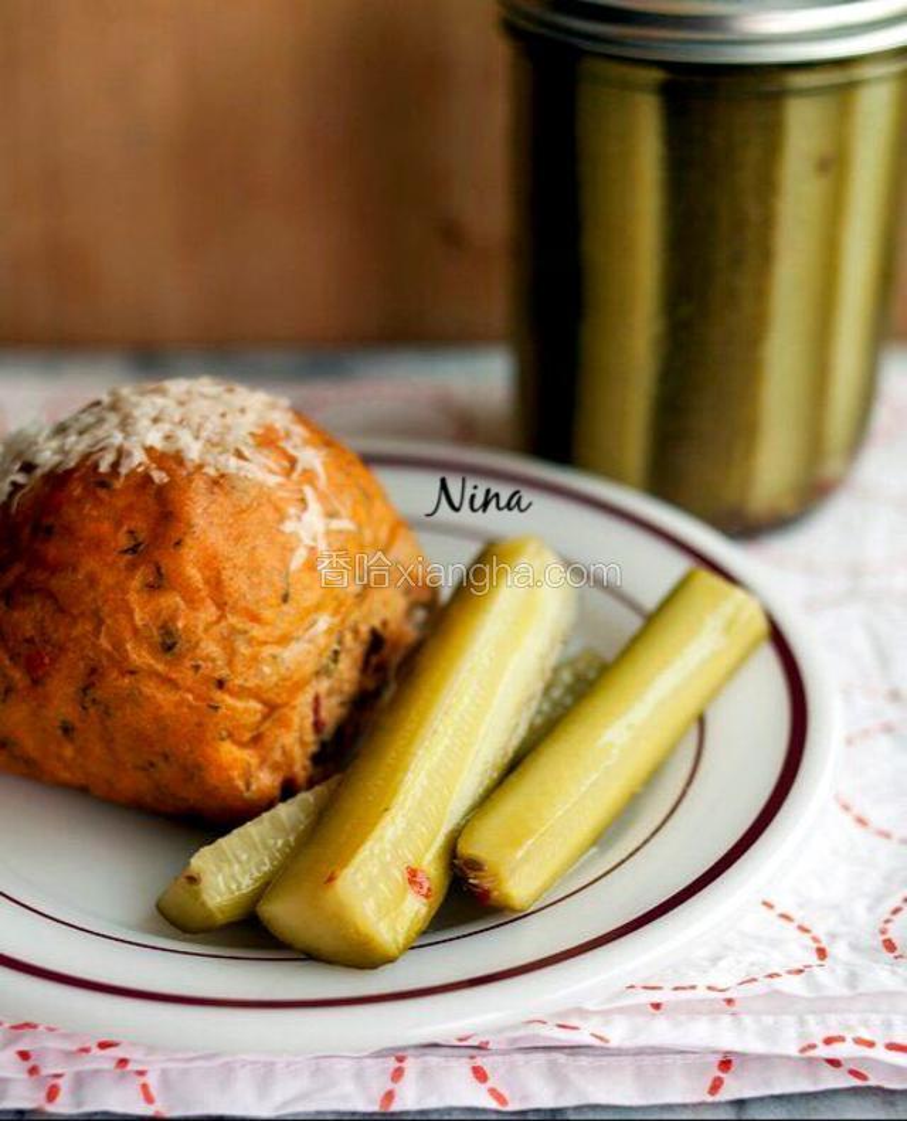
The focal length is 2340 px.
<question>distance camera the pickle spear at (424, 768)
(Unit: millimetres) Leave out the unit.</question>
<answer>405</answer>
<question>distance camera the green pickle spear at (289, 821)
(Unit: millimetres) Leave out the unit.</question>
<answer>405</answer>
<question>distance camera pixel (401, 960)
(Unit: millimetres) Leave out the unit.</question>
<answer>385</answer>
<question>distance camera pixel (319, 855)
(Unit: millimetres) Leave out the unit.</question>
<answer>385</answer>
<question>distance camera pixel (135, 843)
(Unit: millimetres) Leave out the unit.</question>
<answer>423</answer>
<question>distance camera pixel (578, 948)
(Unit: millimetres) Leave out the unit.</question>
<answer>383</answer>
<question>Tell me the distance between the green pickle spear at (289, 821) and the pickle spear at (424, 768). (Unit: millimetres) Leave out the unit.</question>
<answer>25</answer>
